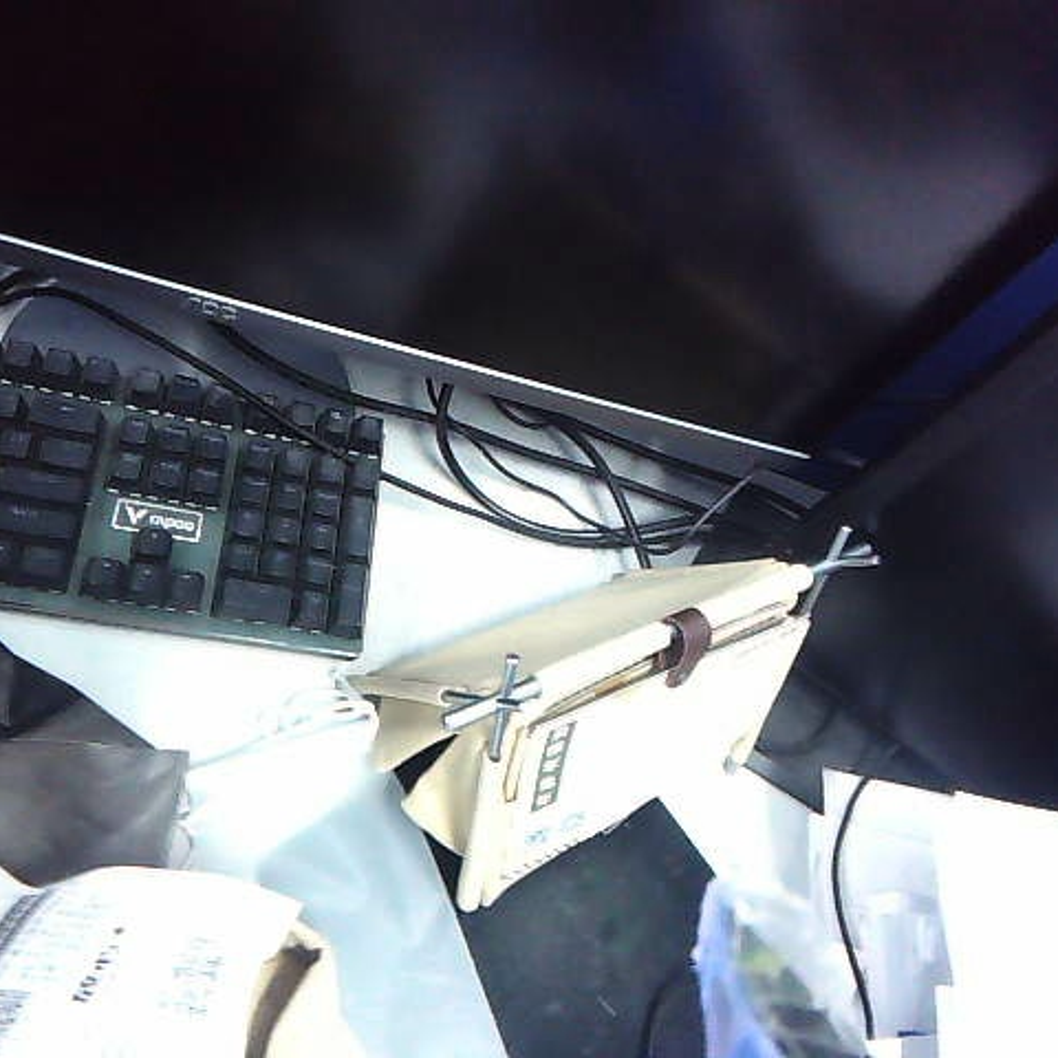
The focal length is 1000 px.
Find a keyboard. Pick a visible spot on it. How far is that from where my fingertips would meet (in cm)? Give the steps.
Where the fingertips would meet: pixel (337, 915), depth ≈ 9.6 cm
Keyboard: pixel (98, 494), depth ≈ 50.2 cm
Ahead = object depth - fingertip depth = 50.2 - 9.6 = 40.6 cm
Right of the fingertips ≈ -15.8 cm
Down from the fingertips ≈ -5.3 cm
Distance = √(ahead² + right² + down²) = √(40.6² + (-15.8)² + (-5.3)²) = 43.9 cm
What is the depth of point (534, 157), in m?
0.372
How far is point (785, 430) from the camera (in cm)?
51.0
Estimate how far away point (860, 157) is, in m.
0.364
